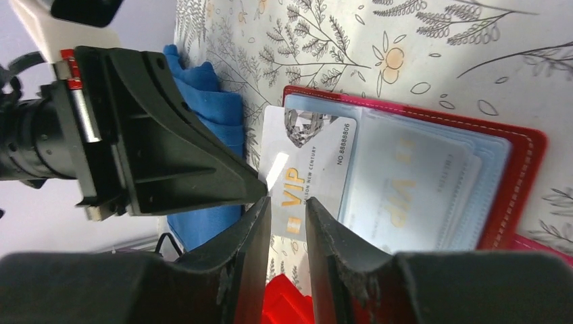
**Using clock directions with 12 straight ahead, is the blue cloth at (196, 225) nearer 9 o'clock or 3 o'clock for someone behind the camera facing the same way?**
9 o'clock

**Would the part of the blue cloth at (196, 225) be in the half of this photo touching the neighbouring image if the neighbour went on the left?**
Yes

